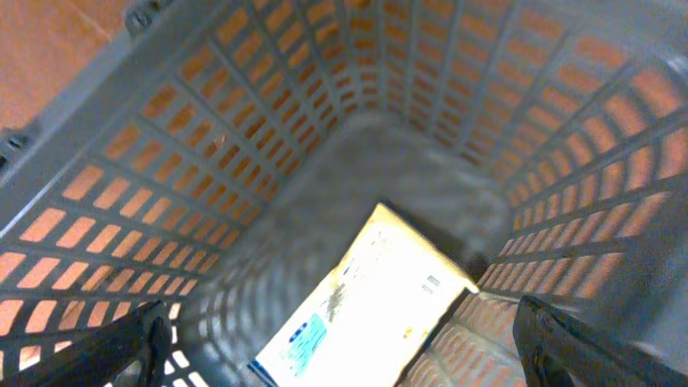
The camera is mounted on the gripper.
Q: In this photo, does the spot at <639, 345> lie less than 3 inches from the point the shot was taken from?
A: No
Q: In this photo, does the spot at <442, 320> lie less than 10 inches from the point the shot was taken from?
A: No
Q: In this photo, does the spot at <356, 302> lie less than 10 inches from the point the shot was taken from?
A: No
